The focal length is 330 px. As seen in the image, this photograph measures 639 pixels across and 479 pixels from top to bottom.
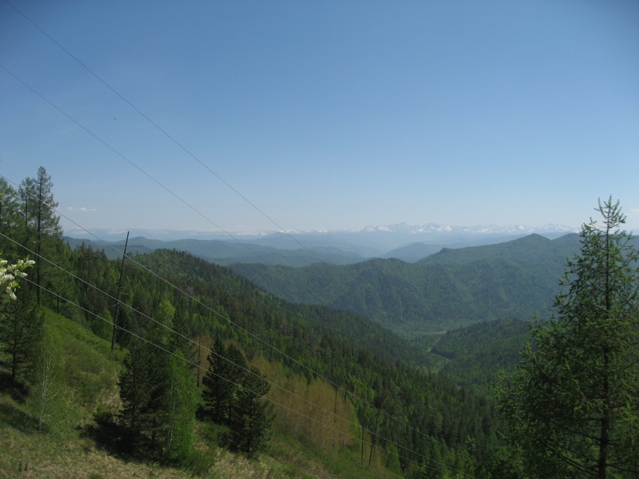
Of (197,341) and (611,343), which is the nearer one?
(611,343)

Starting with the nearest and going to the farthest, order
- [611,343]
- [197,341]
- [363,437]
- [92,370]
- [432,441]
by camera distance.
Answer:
[611,343] → [92,370] → [197,341] → [363,437] → [432,441]

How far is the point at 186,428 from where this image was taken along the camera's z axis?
22484 mm

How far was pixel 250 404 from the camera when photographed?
28.1 metres

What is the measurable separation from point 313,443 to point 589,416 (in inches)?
1889

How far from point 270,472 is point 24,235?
31754mm

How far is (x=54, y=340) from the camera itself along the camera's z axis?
28297 millimetres

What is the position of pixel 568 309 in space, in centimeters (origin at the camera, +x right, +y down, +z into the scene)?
(662, 185, 883)

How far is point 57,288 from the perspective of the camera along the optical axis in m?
40.8

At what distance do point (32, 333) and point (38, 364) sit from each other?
201cm

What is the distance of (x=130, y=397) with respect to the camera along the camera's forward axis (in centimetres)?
2144

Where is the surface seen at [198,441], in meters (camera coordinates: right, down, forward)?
(-9.77, 16.34, 26.88)

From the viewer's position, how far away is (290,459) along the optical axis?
33.6 m

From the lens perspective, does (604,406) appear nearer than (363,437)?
Yes

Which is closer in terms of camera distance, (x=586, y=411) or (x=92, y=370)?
(x=586, y=411)

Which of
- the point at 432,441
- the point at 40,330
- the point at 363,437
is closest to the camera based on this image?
the point at 40,330

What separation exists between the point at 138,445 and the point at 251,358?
1875 inches

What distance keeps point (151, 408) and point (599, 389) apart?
24.2m

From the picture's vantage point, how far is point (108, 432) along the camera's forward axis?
22203 mm

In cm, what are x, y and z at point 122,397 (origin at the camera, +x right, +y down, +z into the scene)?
(-1308, 1052, 2211)

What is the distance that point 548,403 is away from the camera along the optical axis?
863 cm

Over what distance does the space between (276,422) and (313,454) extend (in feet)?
26.8

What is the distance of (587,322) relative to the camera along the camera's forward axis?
26.5 ft
